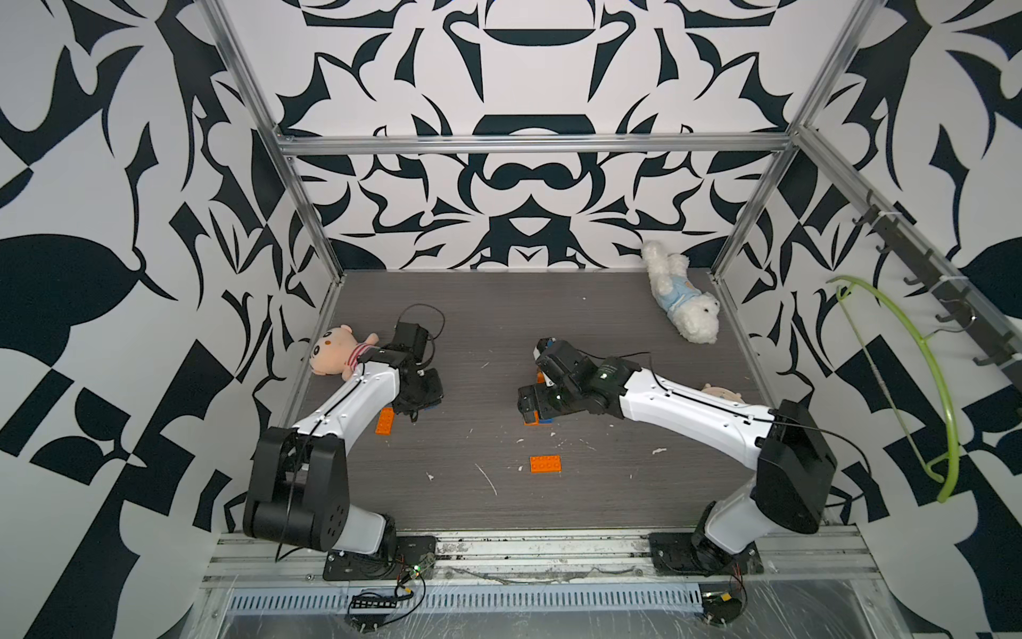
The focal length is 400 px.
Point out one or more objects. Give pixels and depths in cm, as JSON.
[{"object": "flat orange 2x4 lego plate", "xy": [538, 463], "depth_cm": 86.0}]
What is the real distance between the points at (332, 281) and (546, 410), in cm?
87.5
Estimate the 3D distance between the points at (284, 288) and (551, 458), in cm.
76.6
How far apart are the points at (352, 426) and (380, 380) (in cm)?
9.5
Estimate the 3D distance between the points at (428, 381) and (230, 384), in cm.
39.9
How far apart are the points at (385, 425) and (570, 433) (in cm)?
42.2
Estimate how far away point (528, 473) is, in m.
0.855
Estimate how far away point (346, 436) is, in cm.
48.4
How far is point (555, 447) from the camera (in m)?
0.894
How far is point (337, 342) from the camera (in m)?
0.942
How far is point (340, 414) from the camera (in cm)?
50.1
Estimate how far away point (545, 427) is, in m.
0.920
